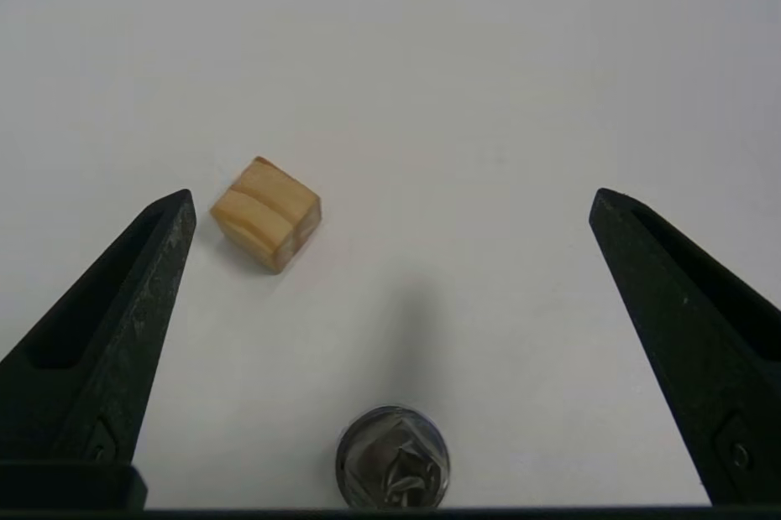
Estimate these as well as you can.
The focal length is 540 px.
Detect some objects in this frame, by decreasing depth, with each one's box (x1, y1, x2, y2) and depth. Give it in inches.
- wooden block: [211, 157, 321, 273]; 6.7 in
- metallic cylinder: [336, 406, 449, 509]; 5.7 in

